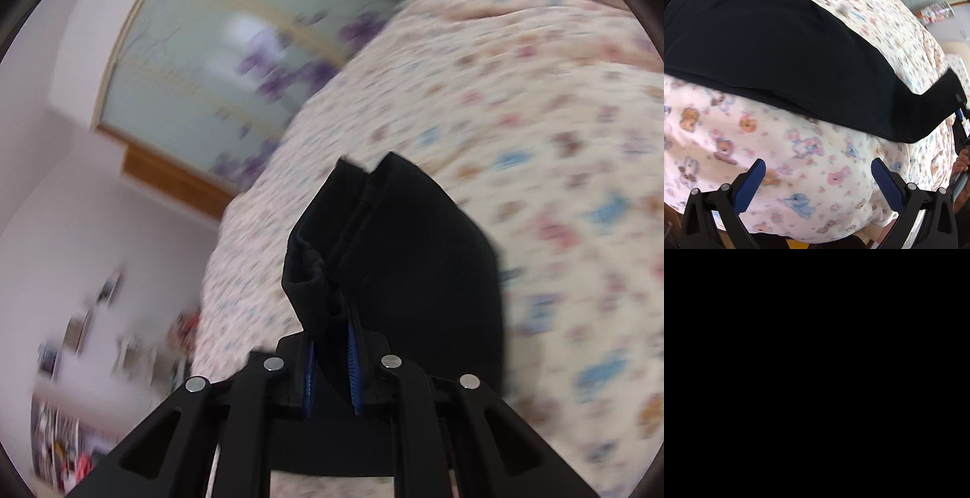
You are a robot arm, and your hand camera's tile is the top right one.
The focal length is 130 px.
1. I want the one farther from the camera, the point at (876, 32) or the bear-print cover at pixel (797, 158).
the point at (876, 32)
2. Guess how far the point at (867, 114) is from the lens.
23.7 centimeters
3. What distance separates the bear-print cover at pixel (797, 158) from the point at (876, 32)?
40.0 centimeters
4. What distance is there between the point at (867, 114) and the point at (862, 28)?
23.1 centimeters
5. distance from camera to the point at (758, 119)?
15.4 centimeters
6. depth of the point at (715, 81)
12.6 centimeters
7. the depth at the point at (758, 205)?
14.2 centimeters
